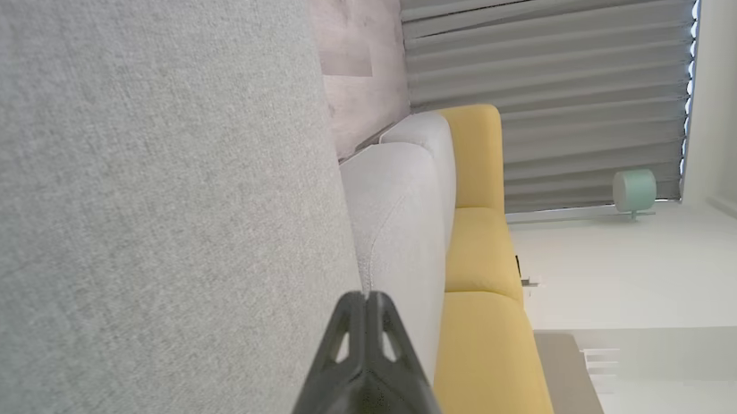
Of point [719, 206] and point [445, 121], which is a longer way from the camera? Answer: Comparing point [445, 121] and point [719, 206], the more distant object is point [719, 206].
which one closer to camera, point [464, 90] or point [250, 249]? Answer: For point [464, 90] versus point [250, 249], closer to the camera is point [250, 249].
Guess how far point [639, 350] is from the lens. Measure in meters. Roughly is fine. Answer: The depth of point [639, 350] is 1.8 m.
